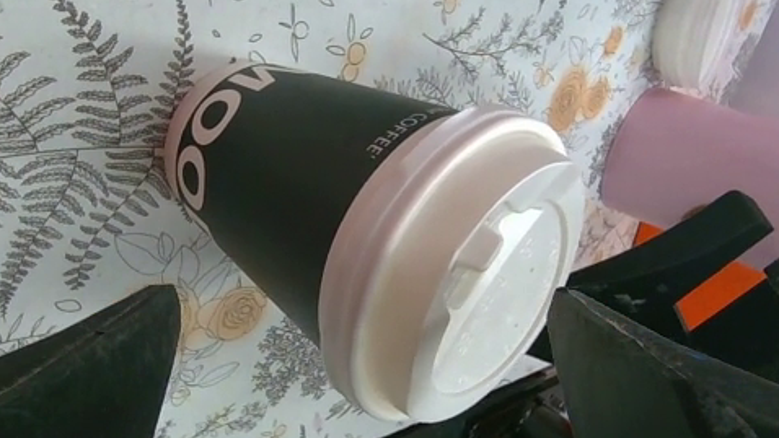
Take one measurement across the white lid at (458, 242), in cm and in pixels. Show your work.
Physical size ≈ 7.9 cm
Edge pixels: (375, 414), (519, 116)
Size in the image = √((519 − 375)² + (414 − 116)²) = 331 px
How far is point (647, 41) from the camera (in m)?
0.455
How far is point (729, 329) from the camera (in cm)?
24.5
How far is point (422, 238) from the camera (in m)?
0.135
